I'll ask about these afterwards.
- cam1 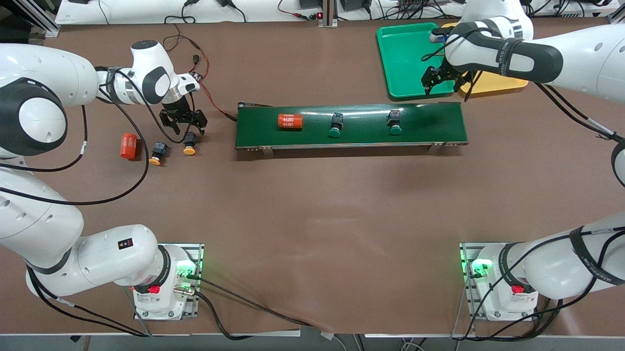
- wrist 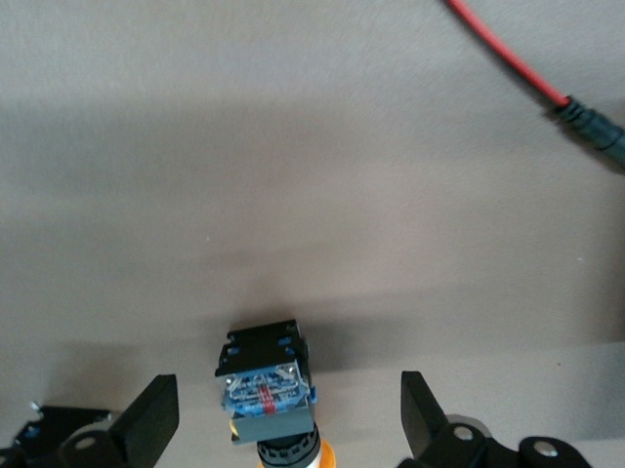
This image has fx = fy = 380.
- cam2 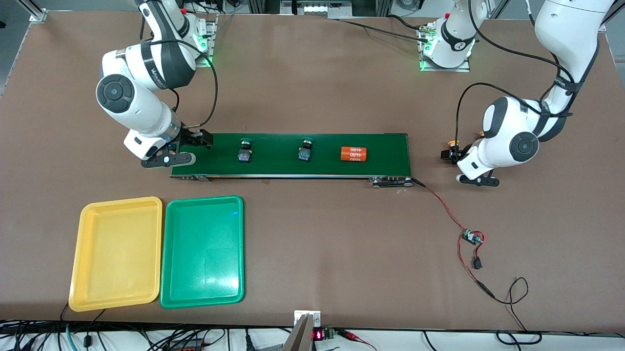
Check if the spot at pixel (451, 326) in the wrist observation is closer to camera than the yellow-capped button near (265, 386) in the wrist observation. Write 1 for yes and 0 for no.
0

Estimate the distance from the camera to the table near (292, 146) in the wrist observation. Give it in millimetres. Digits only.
141

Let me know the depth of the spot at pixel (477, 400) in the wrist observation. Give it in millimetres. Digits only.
198

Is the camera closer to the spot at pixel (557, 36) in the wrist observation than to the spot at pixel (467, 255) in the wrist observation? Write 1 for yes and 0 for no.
1

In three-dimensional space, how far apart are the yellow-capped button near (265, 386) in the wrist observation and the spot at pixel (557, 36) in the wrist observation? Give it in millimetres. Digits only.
167

